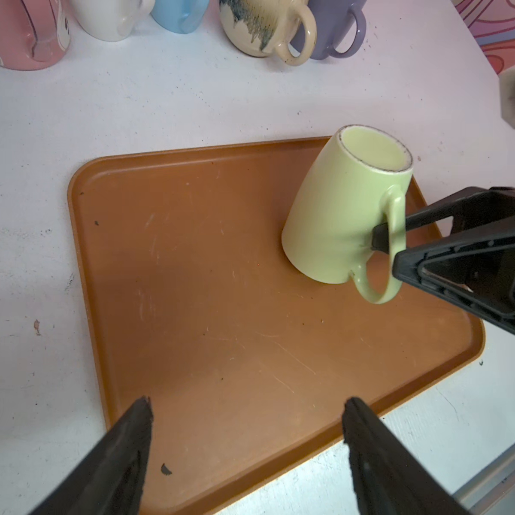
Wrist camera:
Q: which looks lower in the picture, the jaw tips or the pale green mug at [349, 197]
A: the jaw tips
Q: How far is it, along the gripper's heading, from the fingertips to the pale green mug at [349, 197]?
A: 5.6 in
